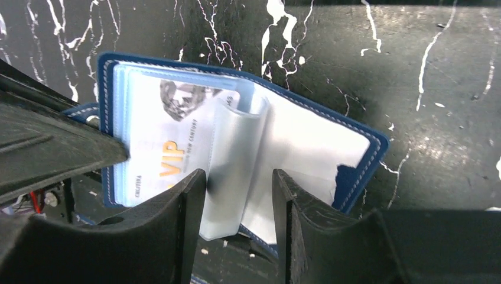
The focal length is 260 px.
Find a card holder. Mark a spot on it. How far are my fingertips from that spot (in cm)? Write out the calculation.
Where the fingertips would meet: at (237, 175), depth ≈ 14.9 cm
Card holder: at (313, 142), depth ≈ 12.9 cm
Ahead = object depth - fingertip depth = 12.9 - 14.9 = -2.0 cm
Right of the fingertips ≈ 3.9 cm
Down from the fingertips ≈ -1.9 cm
Distance = √(ahead² + right² + down²) = √((-2.0)² + 3.9² + (-1.9)²) = 4.8 cm
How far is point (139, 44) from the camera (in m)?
0.202
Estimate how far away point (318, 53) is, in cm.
15.3
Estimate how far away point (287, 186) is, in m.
0.112
